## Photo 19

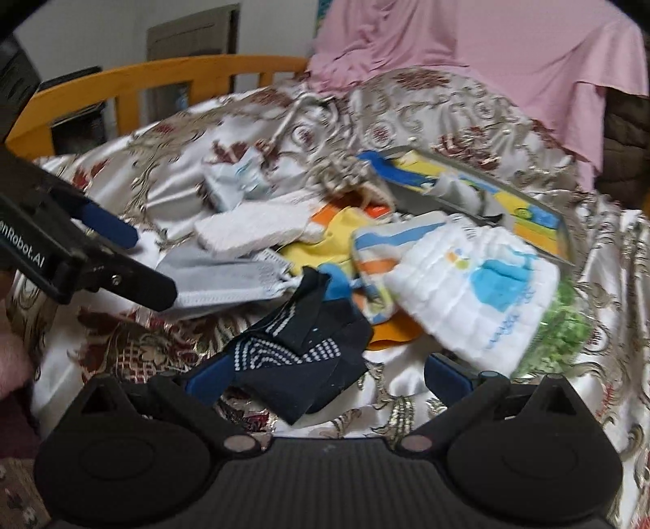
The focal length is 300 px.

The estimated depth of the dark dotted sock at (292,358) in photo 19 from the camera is 17.4 centimetres.
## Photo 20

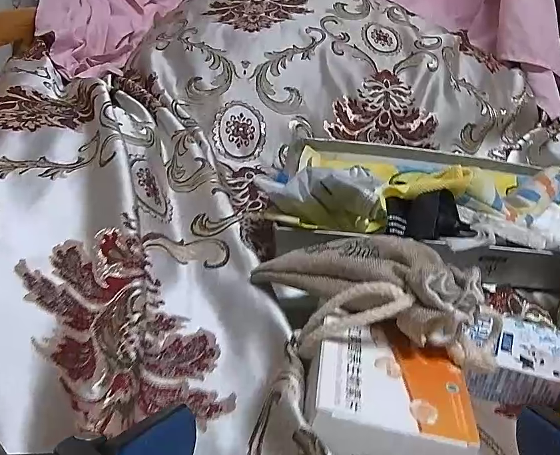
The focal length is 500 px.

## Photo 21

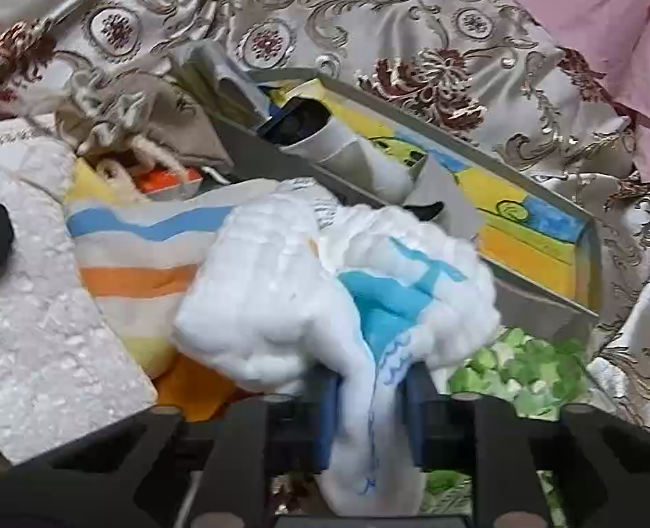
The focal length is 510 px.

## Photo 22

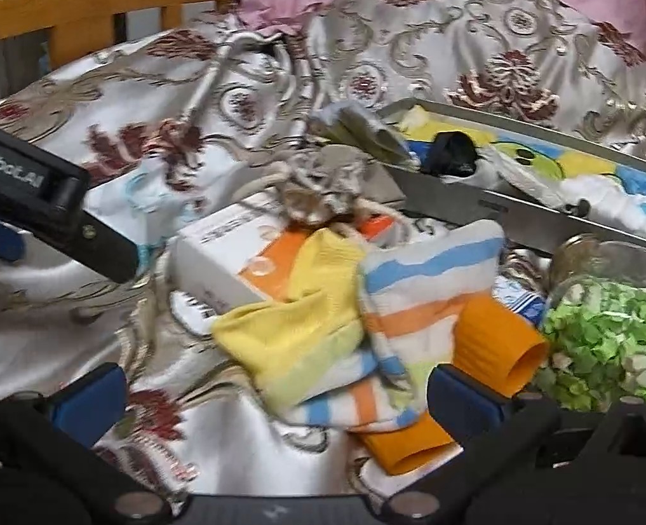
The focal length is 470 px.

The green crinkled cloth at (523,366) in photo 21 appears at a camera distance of 21.2 centimetres.
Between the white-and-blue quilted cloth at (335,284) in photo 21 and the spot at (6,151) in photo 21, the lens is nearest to the white-and-blue quilted cloth at (335,284) in photo 21.
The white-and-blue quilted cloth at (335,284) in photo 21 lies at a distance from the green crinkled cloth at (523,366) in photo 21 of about 11.3 centimetres.
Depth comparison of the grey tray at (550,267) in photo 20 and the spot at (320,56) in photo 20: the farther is the spot at (320,56) in photo 20.
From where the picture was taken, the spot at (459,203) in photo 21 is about 32.2 centimetres away.
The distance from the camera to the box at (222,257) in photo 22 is 23.6 centimetres.
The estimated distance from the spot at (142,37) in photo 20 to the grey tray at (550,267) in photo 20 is 69.6 centimetres.
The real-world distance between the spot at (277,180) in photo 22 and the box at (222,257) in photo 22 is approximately 5.2 centimetres.
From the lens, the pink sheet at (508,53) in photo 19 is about 67.4 centimetres away.
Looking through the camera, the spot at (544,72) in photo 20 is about 77.1 centimetres away.
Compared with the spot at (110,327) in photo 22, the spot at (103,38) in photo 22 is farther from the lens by 39.0 centimetres.
